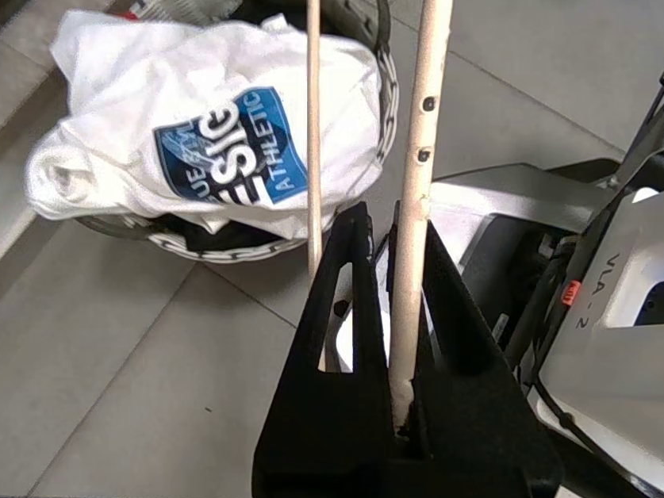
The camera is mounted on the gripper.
- I'd like the distance from the camera to point (193, 185).
- 51.1cm
- Can you estimate how far point (551, 59) is from point (596, 82)?
- 9.8cm
- Point (596, 82) is how far from the camera?
- 99.8cm
- Find which of point (569, 94) and point (362, 89) lies farther from the camera.
- point (569, 94)
- Work out how far point (99, 276) is from the camera's viewpoint.
- 89.4cm
- Give the depth of point (551, 59) relative to the camera.
- 100.3cm
- does point (474, 29) sit further than 200cm away from the lens
Write 1 for yes and 0 for no.
- 0
- Please give distance of point (99, 276) from point (362, 89).
- 59.1cm
